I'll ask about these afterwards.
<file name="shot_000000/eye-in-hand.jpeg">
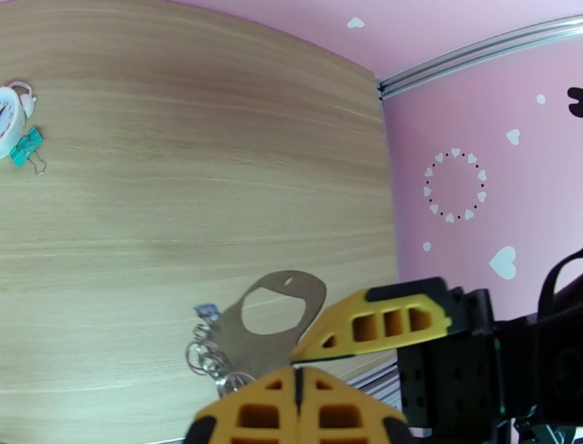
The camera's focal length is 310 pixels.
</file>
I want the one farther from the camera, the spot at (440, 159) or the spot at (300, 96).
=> spot at (440, 159)
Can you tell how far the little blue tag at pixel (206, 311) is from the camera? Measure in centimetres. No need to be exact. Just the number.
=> 40
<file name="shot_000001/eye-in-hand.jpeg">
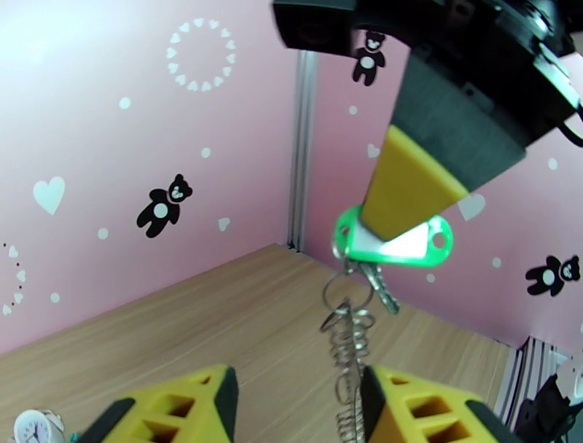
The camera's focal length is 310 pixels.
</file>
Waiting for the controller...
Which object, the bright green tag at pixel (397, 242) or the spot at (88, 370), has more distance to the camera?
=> spot at (88, 370)
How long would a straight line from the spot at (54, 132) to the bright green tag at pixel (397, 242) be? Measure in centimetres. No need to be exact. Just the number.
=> 56
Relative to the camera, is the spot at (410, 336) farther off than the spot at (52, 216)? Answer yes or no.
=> Yes.
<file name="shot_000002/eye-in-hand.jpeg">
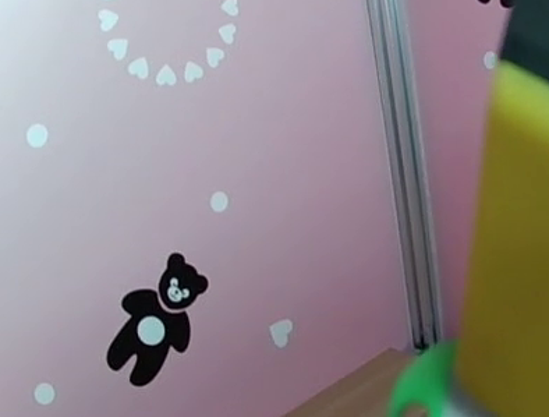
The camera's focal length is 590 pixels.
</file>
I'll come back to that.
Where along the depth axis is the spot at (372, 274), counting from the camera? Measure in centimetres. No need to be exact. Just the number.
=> 82
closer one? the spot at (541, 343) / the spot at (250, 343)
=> spot at (541, 343)
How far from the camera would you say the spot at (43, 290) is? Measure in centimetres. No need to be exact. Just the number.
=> 55
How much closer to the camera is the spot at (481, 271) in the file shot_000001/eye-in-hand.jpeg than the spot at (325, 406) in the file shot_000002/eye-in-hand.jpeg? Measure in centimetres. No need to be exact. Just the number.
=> 13
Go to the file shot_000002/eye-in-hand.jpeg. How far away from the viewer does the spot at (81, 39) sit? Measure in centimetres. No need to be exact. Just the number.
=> 56
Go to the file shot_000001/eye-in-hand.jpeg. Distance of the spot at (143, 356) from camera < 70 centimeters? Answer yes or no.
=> Yes.
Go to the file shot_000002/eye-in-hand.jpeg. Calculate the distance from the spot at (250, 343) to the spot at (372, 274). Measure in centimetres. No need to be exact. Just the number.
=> 22
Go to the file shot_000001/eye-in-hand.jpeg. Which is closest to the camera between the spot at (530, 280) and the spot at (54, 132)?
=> spot at (54, 132)
